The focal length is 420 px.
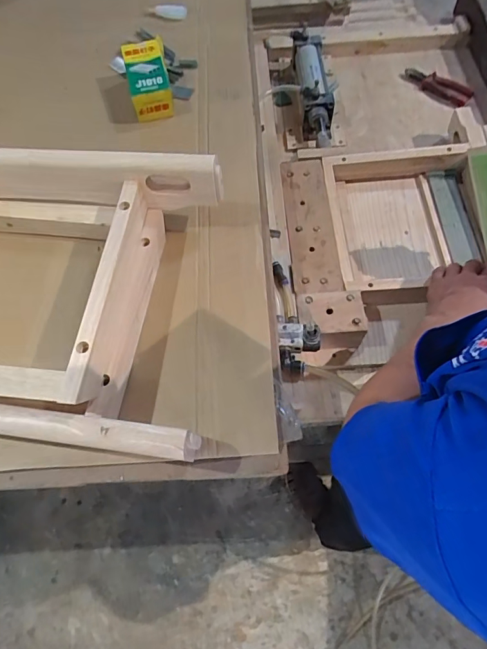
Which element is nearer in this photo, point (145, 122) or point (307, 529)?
point (145, 122)

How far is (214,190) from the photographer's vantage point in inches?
21.15

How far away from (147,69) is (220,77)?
16.8 centimetres

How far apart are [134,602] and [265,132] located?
4.336 ft

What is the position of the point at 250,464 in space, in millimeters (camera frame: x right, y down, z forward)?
(8, 160, 479)

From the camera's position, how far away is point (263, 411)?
49.4 centimetres

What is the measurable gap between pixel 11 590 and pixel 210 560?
605mm

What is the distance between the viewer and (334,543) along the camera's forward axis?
3.578 ft

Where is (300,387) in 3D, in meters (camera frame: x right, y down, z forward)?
(0.081, 0.090, 0.599)

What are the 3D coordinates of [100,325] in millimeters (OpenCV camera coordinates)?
(-154, 1, 455)

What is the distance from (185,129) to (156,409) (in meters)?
0.504

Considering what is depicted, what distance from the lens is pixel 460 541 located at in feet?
0.594

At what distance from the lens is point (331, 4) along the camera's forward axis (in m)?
1.181

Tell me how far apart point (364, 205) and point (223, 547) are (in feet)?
3.591

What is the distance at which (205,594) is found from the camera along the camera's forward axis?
125.0cm

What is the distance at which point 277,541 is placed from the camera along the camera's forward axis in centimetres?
130.5

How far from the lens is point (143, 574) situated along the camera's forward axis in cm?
129.1

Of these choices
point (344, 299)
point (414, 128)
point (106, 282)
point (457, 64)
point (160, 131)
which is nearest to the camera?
point (106, 282)

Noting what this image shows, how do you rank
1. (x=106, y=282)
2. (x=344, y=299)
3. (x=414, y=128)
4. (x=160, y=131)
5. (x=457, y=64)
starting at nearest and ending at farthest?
(x=106, y=282), (x=344, y=299), (x=160, y=131), (x=414, y=128), (x=457, y=64)

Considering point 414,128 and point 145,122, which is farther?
point 414,128

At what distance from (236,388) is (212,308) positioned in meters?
0.112

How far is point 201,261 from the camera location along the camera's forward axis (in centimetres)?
57.9
